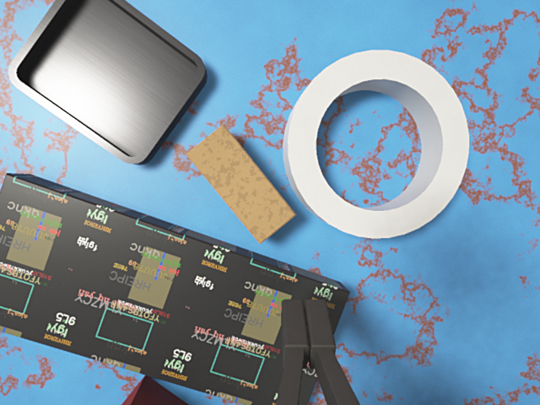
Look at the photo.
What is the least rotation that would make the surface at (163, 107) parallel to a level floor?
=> 0 degrees
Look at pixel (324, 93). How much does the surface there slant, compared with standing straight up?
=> 90 degrees
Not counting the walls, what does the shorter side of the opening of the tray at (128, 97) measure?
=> 67 mm
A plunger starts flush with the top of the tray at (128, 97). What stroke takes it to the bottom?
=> 9 mm
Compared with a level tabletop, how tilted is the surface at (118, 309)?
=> 0 degrees
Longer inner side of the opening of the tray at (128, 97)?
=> 80 mm
